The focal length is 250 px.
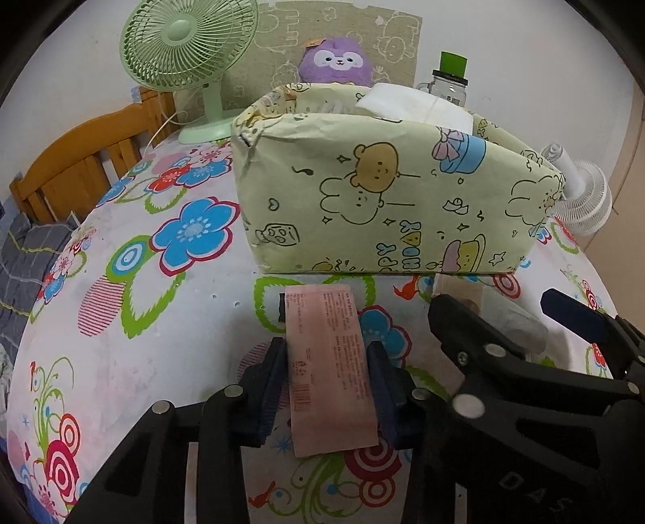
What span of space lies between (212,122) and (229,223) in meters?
0.319

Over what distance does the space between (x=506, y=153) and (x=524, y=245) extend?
0.080 meters

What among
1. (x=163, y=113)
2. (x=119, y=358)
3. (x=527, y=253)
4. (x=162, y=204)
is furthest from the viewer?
(x=163, y=113)

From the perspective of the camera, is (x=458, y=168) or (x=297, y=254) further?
(x=297, y=254)

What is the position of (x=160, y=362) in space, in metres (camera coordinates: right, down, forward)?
(-0.096, 0.047, 0.116)

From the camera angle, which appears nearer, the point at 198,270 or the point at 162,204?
the point at 198,270

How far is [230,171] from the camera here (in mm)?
255

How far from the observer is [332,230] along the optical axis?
0.402 feet

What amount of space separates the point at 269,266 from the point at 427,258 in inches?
3.84

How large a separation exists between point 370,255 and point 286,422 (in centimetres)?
9.9

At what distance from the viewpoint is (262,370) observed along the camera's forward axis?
91 mm

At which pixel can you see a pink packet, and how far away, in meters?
[331, 363], 0.113 meters

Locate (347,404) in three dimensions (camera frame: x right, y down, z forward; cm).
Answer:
(1.0, 5.5, 10.1)

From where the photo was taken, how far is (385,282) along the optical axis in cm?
15.6

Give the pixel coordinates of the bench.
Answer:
[80,161]

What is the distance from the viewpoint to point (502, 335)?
6.9 cm

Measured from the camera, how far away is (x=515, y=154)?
3.36 inches

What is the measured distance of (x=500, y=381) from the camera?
0.173 feet

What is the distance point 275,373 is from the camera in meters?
0.091
